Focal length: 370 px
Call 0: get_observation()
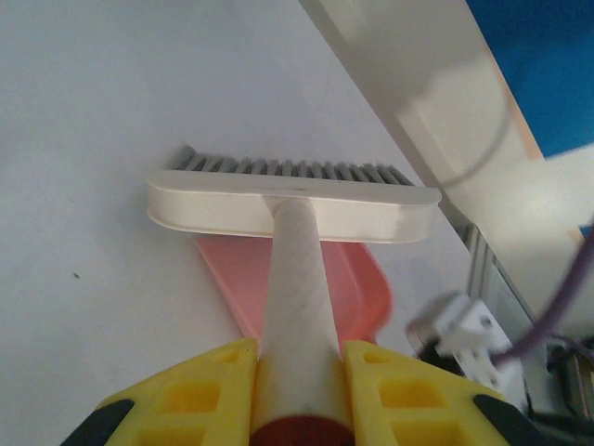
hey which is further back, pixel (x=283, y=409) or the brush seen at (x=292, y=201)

The brush seen at (x=292, y=201).

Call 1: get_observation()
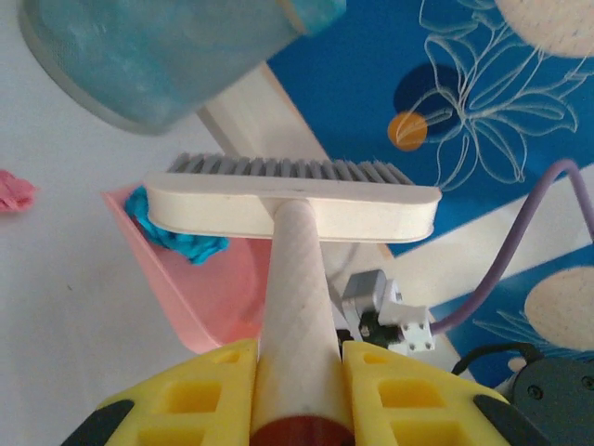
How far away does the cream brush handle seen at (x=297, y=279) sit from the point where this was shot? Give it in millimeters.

~112 millimeters.

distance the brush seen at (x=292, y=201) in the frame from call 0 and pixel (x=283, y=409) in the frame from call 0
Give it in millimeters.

~111 millimeters.

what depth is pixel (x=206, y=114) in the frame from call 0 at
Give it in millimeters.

~274 millimeters.

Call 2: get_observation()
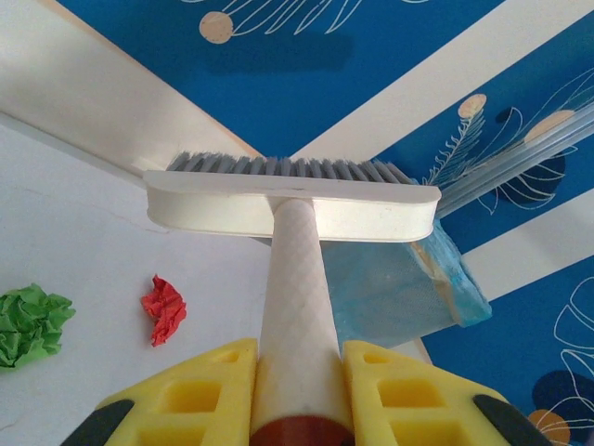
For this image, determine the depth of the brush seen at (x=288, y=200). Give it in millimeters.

~173 millimeters.

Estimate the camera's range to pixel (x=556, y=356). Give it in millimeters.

~646 millimeters.

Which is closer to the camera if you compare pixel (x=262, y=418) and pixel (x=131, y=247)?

Pixel (x=262, y=418).

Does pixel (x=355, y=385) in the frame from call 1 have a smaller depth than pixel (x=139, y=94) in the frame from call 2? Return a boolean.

True

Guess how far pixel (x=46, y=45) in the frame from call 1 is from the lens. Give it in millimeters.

~374 millimeters.

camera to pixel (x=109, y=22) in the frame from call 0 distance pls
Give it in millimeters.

~239 millimeters.

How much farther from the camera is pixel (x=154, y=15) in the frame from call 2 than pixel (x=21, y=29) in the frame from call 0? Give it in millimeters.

159 millimeters.

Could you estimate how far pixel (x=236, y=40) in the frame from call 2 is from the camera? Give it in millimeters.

~406 millimeters.

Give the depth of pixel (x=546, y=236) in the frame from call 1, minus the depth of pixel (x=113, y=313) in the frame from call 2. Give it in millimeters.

215 millimeters.

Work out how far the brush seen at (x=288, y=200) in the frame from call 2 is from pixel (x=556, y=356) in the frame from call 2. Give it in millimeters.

~710 millimeters.

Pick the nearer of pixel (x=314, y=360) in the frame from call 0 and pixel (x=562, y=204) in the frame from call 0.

Pixel (x=314, y=360) in the frame from call 0.

